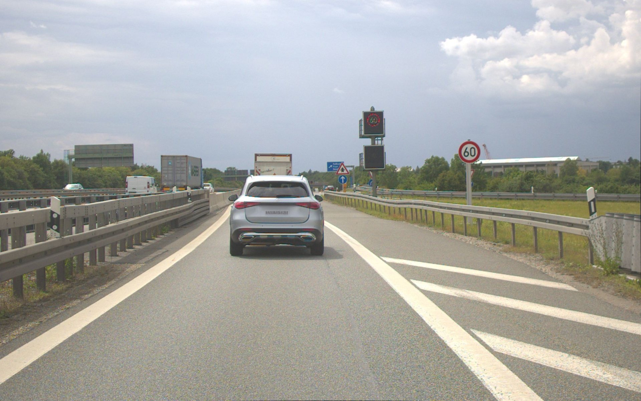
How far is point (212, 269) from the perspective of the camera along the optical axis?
20.0 metres

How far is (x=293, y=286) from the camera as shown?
665 inches

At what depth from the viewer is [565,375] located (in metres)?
9.14

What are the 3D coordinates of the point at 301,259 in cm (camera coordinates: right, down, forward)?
(-33, 125, 2283)

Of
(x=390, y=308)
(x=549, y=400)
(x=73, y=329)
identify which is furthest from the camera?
(x=390, y=308)

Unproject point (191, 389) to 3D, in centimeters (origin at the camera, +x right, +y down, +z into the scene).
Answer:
(-93, 140, 836)

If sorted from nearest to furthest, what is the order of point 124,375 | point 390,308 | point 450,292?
point 124,375, point 390,308, point 450,292

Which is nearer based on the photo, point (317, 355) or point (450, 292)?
point (317, 355)

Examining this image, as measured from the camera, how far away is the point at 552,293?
15.7 m

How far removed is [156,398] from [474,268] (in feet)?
40.6

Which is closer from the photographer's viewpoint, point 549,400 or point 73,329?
point 549,400

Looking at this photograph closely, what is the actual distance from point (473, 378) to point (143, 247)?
18.0 m

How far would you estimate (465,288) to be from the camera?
1650 centimetres

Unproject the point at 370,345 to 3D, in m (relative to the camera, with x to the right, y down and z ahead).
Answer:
(0.49, 1.39, 10.77)

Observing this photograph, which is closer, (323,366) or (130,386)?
(130,386)

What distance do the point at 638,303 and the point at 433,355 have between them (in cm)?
553

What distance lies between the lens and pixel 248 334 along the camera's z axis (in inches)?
452

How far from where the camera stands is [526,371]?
922 cm

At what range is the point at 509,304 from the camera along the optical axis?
14.2 meters

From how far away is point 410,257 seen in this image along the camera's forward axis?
23.4 m

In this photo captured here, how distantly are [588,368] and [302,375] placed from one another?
236cm

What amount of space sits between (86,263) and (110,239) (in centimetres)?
63

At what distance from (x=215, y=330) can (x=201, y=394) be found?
11.3 ft
